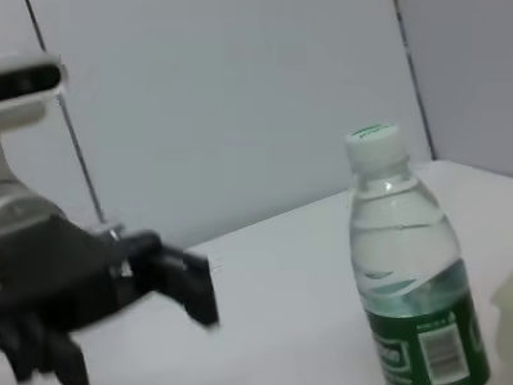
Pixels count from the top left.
Question: The bottle cap at pixel (x=374, y=148) — how wide is it in reality? Roughly is fine.
Answer: around 29 millimeters

Question: Camera-to-bottle cap at pixel (x=374, y=148) range? Roughly is fine.
Answer: around 407 millimeters

